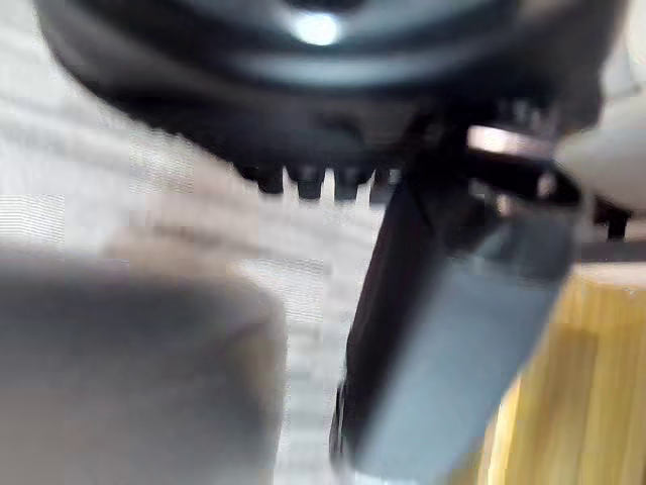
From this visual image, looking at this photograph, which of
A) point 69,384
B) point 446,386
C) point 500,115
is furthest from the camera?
point 69,384

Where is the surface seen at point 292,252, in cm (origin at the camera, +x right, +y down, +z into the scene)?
(-7.8, -1.1, 55.1)

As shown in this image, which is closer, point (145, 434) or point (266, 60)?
point (266, 60)

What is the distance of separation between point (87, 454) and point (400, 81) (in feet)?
0.501

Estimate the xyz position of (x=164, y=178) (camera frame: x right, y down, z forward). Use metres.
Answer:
(-0.268, -0.125, 0.473)

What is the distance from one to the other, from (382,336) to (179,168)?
1.752 ft

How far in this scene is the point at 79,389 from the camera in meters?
0.125

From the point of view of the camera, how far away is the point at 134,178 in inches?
17.95

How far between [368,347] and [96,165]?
548 millimetres

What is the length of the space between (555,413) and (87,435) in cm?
50.6

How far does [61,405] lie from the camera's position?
0.115 meters

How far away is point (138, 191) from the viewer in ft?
1.500

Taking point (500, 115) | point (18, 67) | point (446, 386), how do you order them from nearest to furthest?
point (446, 386)
point (500, 115)
point (18, 67)

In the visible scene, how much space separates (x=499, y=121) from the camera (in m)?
0.061

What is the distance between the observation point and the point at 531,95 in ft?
0.216

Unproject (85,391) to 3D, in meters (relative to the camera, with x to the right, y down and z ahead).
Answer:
(-0.104, 0.056, 0.125)

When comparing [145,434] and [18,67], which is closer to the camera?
[145,434]

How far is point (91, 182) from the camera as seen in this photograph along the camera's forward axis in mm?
432

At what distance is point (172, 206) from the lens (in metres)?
0.475

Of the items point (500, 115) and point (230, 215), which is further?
point (230, 215)

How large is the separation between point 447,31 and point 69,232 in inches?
21.07

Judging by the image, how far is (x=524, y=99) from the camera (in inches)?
2.52

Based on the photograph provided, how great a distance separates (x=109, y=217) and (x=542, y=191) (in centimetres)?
53.7
